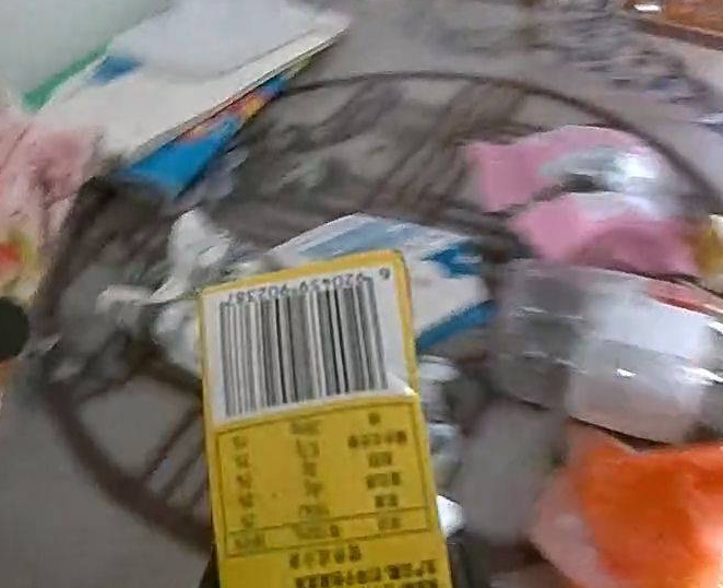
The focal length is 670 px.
**Which is further off, the orange plastic bag near <676, 533> or the blue-and-white carton near <426, 270>?**
The blue-and-white carton sits farther back.

**For the log: distance between the orange plastic bag near <676, 533> and the narrow yellow snack box near <330, 533>? Answer in centimetres.**
About 16 centimeters.

**Could you estimate how far the narrow yellow snack box near <330, 533> is from the camera? Answer in centimetres.**
Maybe 10 centimeters.

